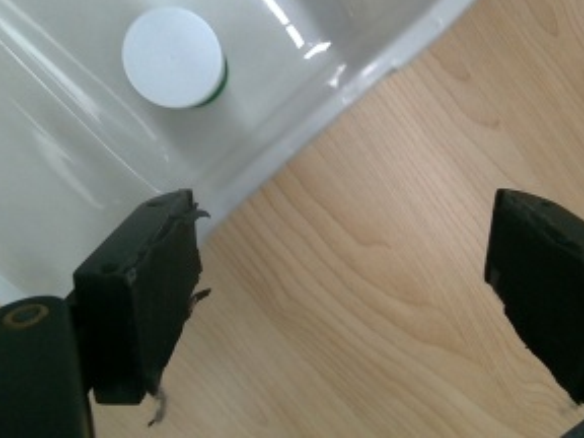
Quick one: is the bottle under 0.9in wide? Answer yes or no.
no
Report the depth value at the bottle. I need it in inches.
approximately 7.1in
